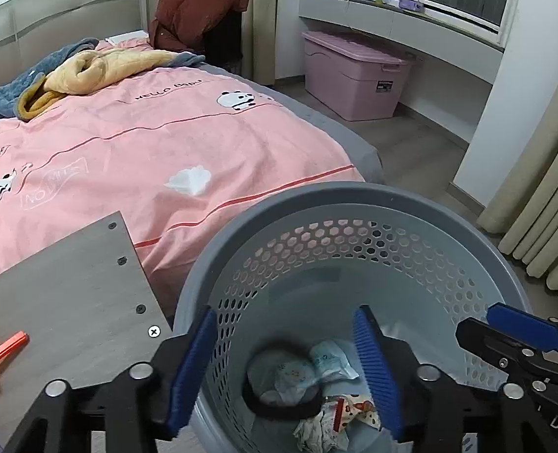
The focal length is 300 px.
<question>camera distance: pixel x=121, y=363 less than pixel x=283, y=400? Answer yes or no.</question>
<answer>yes</answer>
<question>Hey, which is nearer the camera, pixel x=244, y=128 or pixel x=378, y=71?</question>
<answer>pixel x=244, y=128</answer>
<question>Which is farther away in this picture, pixel x=392, y=155 or pixel x=313, y=374?</question>
<answer>pixel x=392, y=155</answer>
